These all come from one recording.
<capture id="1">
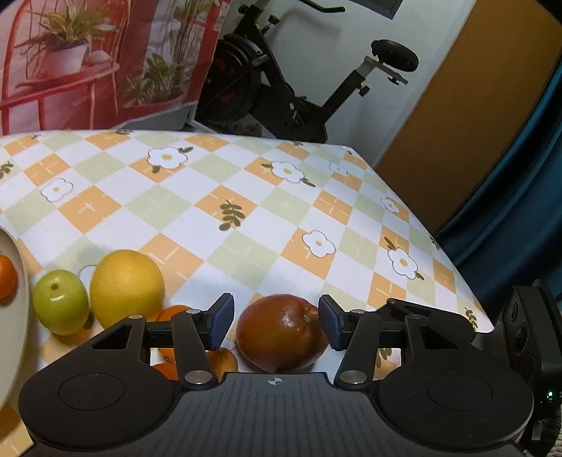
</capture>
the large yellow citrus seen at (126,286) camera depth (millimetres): 147
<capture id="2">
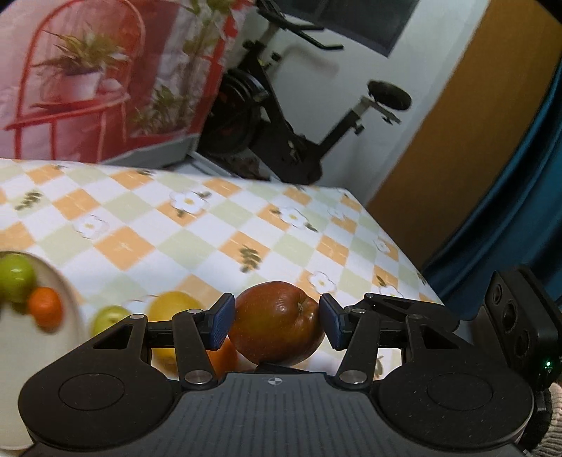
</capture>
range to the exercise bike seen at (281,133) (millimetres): 1132
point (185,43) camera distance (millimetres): 755
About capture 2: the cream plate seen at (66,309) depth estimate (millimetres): 176
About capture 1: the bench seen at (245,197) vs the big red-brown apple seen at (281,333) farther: bench
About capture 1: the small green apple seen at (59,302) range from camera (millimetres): 127
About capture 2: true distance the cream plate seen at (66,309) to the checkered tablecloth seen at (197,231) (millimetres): 198
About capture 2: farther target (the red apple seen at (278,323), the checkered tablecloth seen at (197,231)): checkered tablecloth
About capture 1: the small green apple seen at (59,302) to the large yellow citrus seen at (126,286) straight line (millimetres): 54
